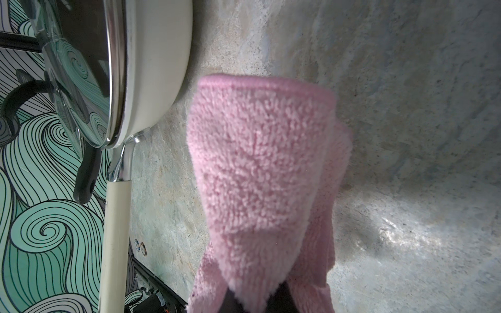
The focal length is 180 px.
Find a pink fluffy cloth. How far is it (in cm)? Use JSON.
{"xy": [270, 140], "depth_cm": 5.6}
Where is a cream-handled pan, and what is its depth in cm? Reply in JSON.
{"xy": [115, 46], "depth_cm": 12.2}
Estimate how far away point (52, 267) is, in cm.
53.7
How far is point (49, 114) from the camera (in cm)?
57.1
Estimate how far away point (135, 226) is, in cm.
55.4
